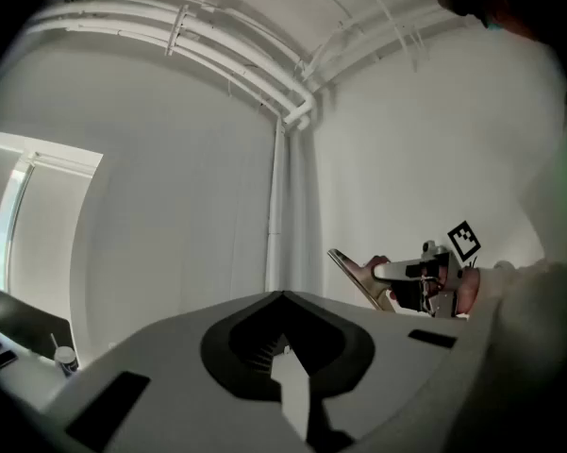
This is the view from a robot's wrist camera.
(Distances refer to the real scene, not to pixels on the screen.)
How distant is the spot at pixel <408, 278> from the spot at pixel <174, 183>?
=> approx 89.6cm
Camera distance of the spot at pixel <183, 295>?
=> I'd say 56.7cm.
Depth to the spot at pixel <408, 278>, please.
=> Somewhere near 16.1cm.
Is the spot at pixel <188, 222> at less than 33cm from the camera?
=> No.
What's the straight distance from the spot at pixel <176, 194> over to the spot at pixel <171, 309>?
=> Straight line: 55.4cm.
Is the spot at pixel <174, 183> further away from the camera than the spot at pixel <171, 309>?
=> Yes.
